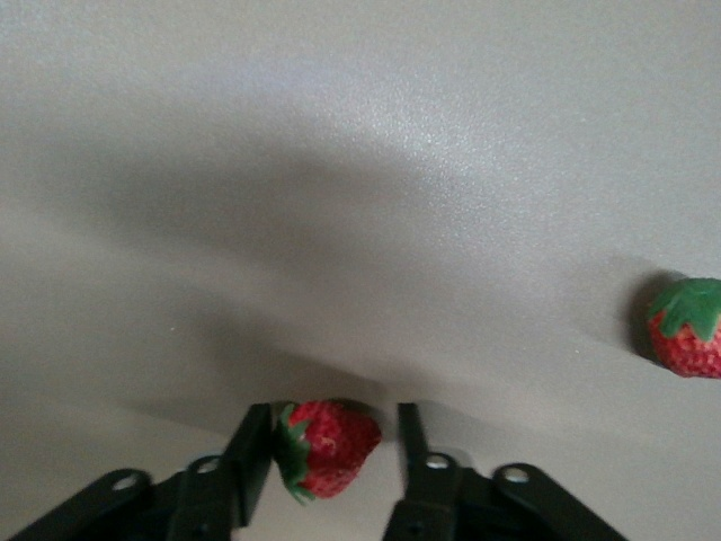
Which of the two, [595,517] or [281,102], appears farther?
[281,102]

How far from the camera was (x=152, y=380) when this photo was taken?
15.4 cm

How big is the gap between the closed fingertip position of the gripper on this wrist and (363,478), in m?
0.021

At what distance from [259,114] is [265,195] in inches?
0.99

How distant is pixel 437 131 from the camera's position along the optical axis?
13.7 cm

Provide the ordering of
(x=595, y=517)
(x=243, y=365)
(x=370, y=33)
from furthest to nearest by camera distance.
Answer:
(x=243, y=365) → (x=370, y=33) → (x=595, y=517)

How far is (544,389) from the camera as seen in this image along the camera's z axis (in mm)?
157

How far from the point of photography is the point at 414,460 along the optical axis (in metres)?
0.122

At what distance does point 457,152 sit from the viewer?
13.9 centimetres

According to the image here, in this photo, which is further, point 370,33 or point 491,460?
point 491,460

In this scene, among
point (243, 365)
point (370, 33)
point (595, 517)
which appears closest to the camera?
point (595, 517)

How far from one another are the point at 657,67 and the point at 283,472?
173 millimetres

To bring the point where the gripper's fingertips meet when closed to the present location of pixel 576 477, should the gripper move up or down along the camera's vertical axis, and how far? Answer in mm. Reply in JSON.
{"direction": "down", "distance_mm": 19}

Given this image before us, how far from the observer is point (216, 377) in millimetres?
155

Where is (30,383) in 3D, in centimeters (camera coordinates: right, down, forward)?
(-11.9, 4.0, 15.4)

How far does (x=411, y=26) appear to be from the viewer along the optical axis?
131 millimetres

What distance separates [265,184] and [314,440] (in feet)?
0.269

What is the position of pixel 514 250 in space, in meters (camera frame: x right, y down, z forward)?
(0.051, -0.007, 0.146)

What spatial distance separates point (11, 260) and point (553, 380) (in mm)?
191

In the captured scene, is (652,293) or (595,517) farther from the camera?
(652,293)

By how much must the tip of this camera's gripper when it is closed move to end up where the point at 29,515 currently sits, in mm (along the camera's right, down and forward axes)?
(-116, 33, 2)

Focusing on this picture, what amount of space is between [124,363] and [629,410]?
0.602ft

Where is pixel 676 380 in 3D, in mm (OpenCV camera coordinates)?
(114, 39, 157)

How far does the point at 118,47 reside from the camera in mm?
130

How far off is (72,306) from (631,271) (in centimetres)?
19.2

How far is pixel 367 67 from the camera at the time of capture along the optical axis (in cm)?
13.3

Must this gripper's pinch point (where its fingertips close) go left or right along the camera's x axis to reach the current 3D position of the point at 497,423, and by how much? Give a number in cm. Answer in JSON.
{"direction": "right", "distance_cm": 6.0}
